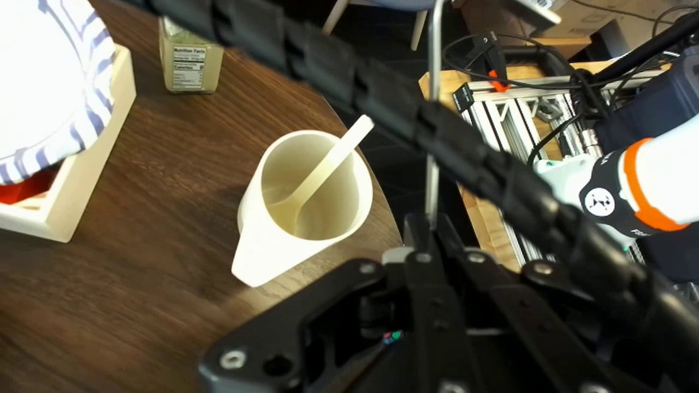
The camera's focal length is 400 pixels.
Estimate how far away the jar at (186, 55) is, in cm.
29.8
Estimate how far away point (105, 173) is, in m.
0.31
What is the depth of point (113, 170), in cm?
31.5
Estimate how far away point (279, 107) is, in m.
0.39
